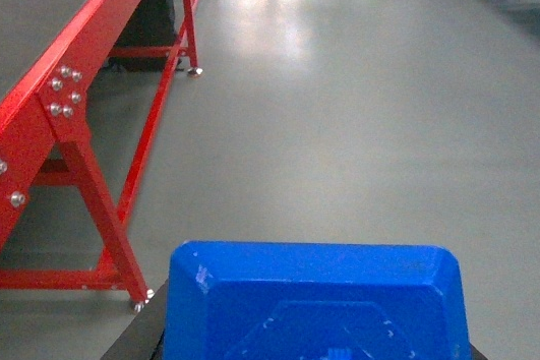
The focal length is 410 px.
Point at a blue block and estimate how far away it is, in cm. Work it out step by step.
Location: (282, 328)
Opposite edges: (166, 328), (466, 328)
Apparent size = 466 - 166 = 300 px
True size ≈ 4.8 cm
Distance = focal length * true size / apparent size = 410 * 4.8 / 300 = 6.6 cm
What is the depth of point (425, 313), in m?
0.06
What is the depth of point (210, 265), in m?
0.06
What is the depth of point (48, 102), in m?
0.63
